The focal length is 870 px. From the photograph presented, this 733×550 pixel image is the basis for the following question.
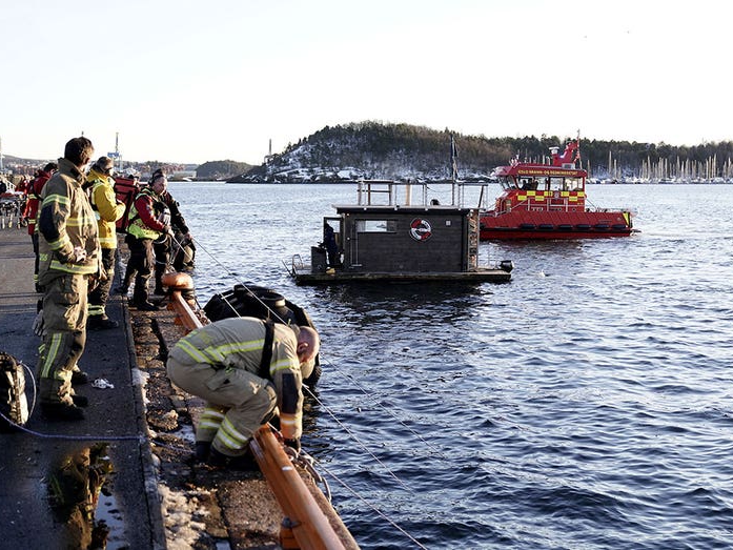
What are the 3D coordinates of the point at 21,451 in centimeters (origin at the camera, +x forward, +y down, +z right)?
(686, 137, -267)

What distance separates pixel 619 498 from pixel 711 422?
3.86 m

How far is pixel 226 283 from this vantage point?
27376mm

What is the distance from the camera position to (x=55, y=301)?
24.6ft

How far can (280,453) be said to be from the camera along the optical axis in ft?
21.7

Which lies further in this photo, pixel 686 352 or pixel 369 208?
pixel 369 208

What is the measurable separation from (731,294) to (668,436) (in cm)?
1672

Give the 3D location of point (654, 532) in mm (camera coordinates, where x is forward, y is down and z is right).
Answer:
(9178, 2741, 3065)

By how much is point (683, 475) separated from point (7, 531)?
8175 millimetres

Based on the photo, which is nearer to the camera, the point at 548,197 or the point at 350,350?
the point at 350,350

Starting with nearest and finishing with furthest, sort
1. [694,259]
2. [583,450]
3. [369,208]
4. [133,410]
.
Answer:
1. [133,410]
2. [583,450]
3. [369,208]
4. [694,259]

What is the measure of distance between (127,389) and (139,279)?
18.0 ft

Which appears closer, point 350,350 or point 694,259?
point 350,350

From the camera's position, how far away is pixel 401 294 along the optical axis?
24.4 m

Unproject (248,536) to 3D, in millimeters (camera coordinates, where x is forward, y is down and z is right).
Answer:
(6124, 1830, -822)

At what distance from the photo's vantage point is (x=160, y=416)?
866cm

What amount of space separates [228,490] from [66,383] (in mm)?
1863

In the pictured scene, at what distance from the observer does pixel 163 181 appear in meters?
13.7

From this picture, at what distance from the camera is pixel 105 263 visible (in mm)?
11990

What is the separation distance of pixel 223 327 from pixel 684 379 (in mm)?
11422

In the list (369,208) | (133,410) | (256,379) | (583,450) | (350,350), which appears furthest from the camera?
(369,208)

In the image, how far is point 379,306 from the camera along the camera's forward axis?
2266cm

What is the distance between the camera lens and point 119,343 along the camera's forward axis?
10571 mm
